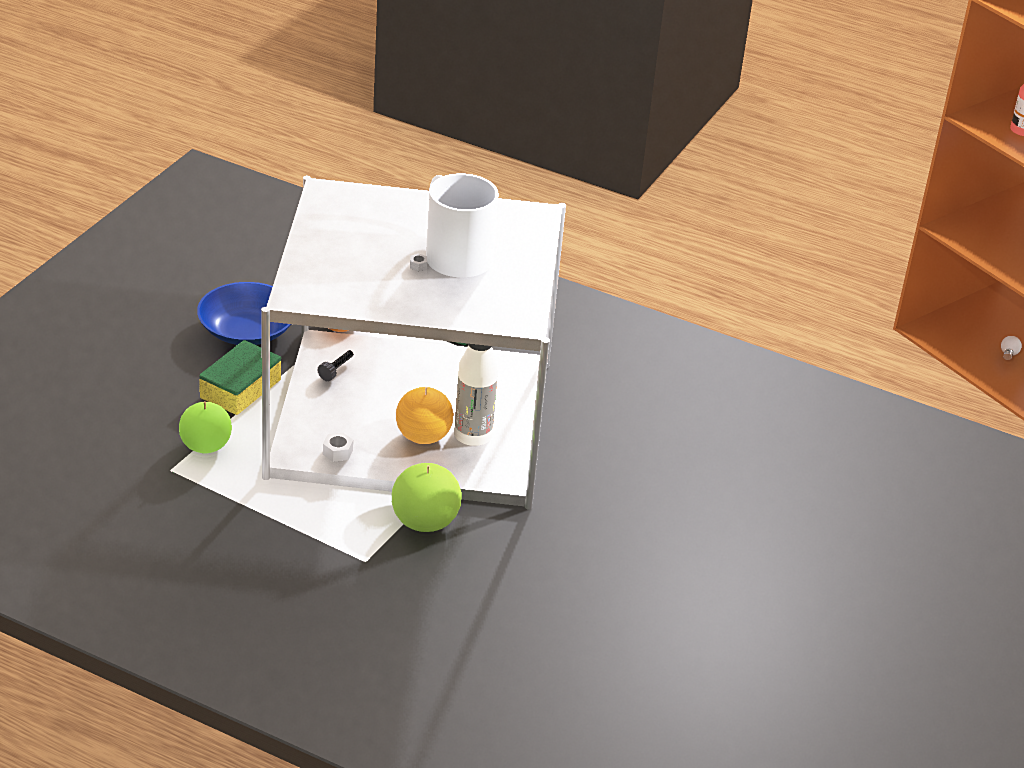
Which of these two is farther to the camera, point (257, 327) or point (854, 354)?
point (854, 354)

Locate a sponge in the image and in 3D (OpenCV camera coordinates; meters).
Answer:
(238,377), at (-0.336, -0.008, 2.527)

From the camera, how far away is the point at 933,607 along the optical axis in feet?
7.695

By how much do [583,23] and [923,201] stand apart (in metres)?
0.805

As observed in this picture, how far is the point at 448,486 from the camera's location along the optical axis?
2349 millimetres

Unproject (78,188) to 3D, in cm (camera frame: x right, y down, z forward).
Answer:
(-89.3, -40.3, 424.3)

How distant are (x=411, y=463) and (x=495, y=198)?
34.3 centimetres

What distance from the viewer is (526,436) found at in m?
2.509

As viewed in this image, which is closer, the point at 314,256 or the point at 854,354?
the point at 314,256

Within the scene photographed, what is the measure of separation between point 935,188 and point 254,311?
1.654 m

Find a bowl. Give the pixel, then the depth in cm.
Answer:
[238,312], 268.8 cm

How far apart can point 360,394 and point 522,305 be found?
31.5 cm

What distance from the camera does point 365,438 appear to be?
248.4cm

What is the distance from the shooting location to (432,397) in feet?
8.049

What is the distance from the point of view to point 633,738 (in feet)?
7.067

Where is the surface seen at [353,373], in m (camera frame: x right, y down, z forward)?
(-0.199, -0.013, 2.583)

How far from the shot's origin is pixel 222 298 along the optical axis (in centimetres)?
268.5

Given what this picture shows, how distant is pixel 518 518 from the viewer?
95.06 inches

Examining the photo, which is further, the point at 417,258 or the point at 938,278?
the point at 938,278
